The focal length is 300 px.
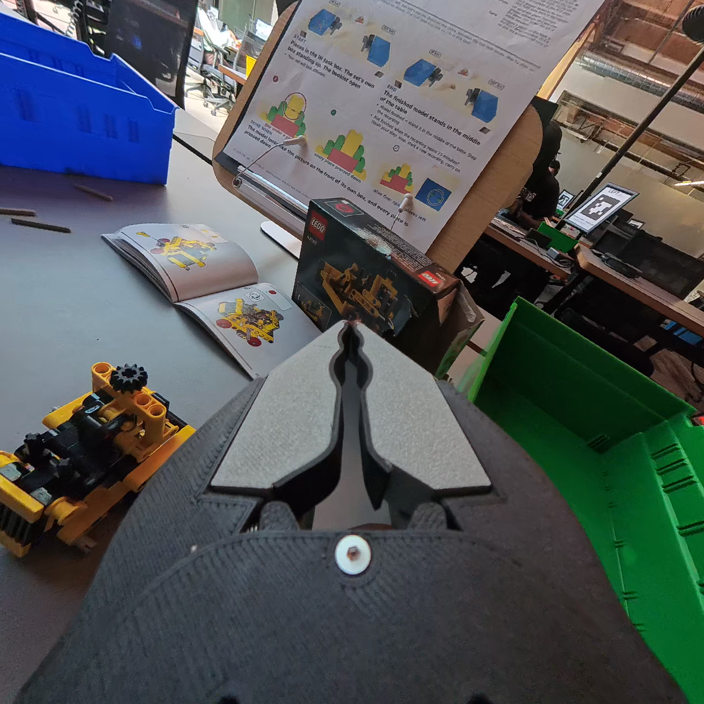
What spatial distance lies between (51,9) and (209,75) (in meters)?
1.55

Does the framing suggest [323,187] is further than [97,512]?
Yes

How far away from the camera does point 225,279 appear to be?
0.31 m

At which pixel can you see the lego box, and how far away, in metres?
(365, 282), 0.254 metres

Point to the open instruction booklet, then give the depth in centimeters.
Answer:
(198, 274), 28.9 centimeters

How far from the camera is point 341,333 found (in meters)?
0.12

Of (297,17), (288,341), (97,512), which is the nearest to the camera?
(97,512)

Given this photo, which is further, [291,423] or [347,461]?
[347,461]

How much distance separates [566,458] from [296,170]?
0.45 metres

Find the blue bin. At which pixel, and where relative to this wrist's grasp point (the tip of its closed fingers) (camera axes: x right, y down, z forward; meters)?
[76, 114], offset (-0.299, -0.244, 0.168)

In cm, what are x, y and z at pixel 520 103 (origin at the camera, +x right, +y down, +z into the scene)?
(16.8, -24.7, 29.4)

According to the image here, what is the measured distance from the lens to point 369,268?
9.64 inches

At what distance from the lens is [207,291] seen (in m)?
0.30

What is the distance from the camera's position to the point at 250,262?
13.29 inches

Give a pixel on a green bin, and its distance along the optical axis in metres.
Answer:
[571, 438], 0.365 metres

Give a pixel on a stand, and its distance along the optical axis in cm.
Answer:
(381, 95), 32.3 cm

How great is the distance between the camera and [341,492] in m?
0.21

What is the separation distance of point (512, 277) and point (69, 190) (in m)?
1.99

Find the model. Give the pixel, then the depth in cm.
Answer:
(87, 449), 13.3 cm

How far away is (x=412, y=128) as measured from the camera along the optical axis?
0.32 metres

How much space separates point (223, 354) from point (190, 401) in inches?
2.09

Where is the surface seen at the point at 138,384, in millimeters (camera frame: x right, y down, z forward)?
(-93, 14, 129)

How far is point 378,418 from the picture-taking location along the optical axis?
82mm
